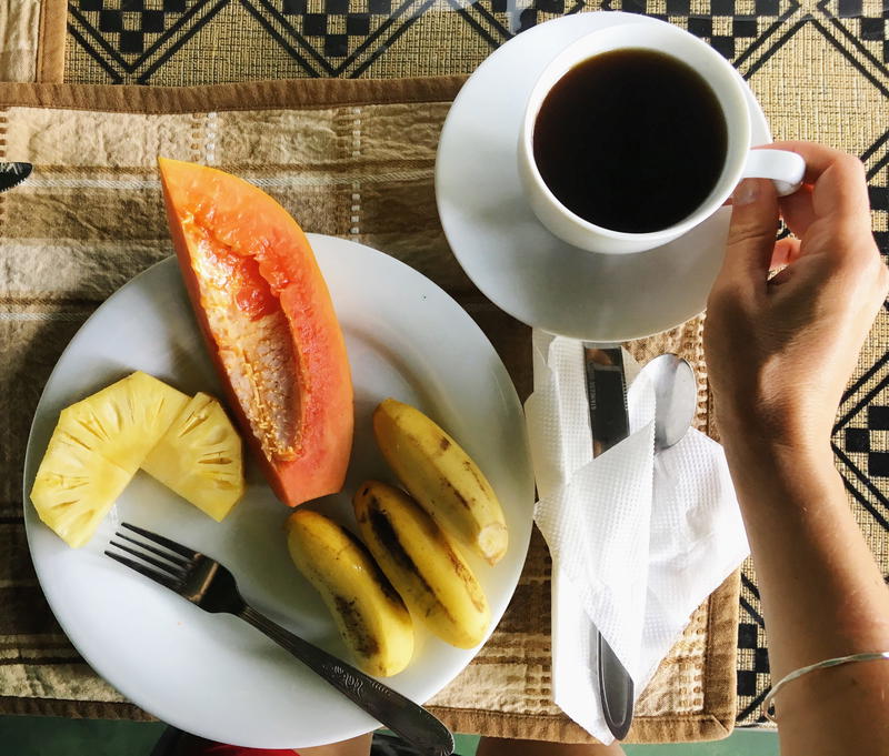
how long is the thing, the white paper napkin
18.8 cm
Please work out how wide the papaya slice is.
5.8 cm
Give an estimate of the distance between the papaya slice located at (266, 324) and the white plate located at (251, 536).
10.2 cm
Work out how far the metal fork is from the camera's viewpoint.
55.5 cm
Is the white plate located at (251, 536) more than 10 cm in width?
Yep
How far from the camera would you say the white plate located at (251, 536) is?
56.9 cm
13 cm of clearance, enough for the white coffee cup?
Yep
